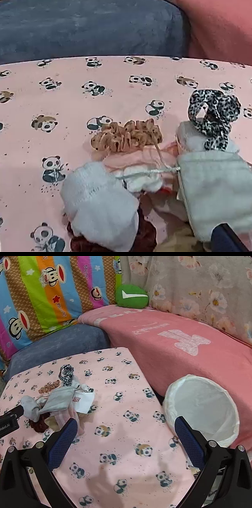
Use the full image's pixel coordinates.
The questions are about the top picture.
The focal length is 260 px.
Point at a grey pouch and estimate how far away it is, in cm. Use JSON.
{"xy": [226, 197], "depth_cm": 17.7}
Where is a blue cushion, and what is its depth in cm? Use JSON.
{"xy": [54, 25], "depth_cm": 53.8}
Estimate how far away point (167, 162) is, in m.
0.241
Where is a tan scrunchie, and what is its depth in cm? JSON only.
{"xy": [125, 137], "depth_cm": 27.0}
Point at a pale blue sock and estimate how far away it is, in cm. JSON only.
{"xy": [100, 210], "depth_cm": 17.1}
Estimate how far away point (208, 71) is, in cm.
40.7
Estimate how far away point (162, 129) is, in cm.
31.3
